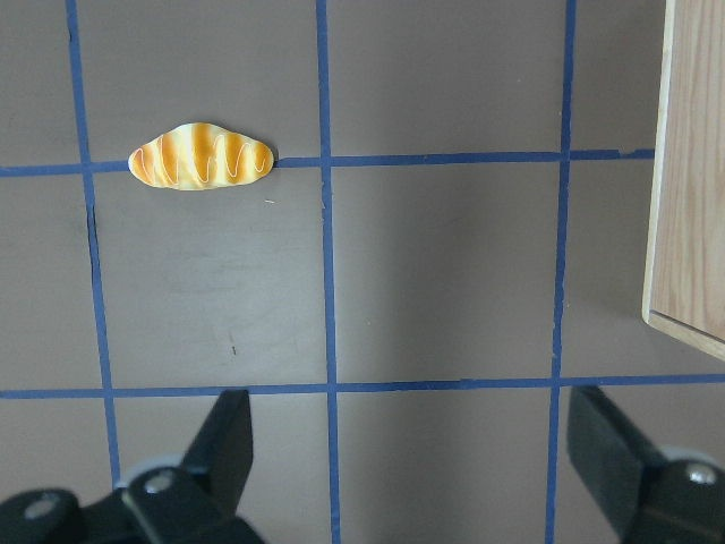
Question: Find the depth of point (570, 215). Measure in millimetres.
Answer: About 537 mm

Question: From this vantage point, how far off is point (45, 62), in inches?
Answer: About 20.1 in

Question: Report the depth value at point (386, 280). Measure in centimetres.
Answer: About 54.7 cm

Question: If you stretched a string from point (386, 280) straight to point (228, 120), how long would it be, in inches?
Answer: About 8.8 in

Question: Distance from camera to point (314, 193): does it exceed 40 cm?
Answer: Yes

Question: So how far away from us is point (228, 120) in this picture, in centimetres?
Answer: About 52.0 cm

